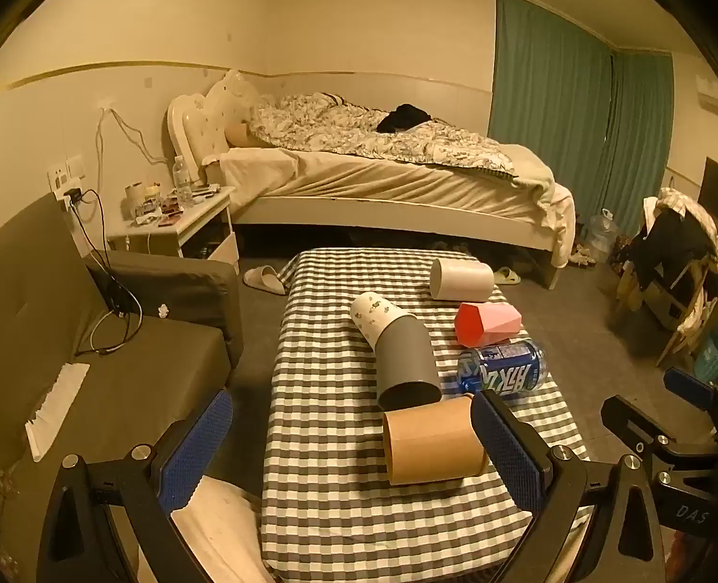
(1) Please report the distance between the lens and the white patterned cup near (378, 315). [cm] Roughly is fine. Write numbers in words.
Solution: Thirty-seven centimetres.
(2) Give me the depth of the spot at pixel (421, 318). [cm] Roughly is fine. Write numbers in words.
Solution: Forty-six centimetres.
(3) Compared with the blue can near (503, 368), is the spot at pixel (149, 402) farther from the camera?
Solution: Yes.
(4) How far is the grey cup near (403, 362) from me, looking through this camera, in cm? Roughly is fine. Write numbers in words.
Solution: Thirty centimetres.
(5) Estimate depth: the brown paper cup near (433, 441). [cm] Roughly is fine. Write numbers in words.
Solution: Twenty-two centimetres.
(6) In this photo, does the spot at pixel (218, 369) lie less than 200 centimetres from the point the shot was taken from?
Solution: Yes.
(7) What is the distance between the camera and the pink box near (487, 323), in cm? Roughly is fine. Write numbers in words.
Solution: Thirty-seven centimetres.
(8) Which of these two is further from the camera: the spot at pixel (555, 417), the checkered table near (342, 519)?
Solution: The spot at pixel (555, 417).
